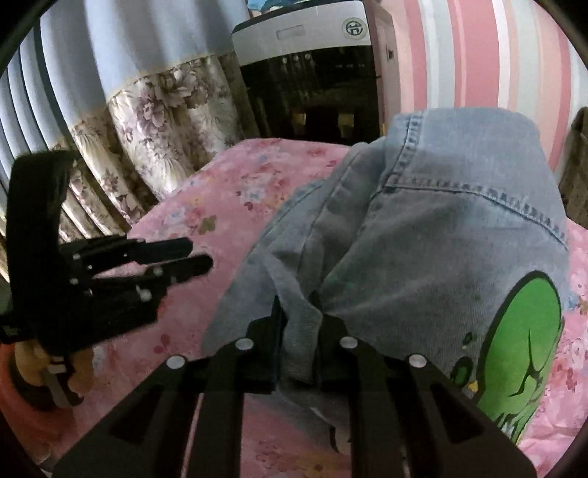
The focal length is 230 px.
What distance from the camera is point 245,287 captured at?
0.495ft

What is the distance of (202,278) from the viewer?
215 mm

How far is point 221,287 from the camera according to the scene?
0.202 m

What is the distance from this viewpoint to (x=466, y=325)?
89 millimetres

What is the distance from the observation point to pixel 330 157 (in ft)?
1.062

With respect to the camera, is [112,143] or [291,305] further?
[112,143]

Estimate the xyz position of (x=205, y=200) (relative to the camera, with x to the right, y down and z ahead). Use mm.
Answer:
(-132, -61, 314)

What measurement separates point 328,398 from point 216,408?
0.062 metres

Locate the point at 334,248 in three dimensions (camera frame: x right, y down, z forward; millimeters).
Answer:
(24, 4, 136)

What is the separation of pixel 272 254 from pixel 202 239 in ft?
0.505

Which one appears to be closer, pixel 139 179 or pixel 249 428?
pixel 249 428

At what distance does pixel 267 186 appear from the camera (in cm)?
30.3

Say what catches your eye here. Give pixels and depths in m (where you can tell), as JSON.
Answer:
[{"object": "grey-blue denim garment", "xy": [434, 235]}, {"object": "pink floral bedspread", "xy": [235, 199], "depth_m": 0.299}]

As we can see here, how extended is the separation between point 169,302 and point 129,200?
40.9cm

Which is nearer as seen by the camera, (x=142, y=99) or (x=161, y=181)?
(x=142, y=99)

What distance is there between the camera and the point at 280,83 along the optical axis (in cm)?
45.3

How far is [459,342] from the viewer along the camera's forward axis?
8.5cm

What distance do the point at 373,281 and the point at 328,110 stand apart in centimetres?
51.1
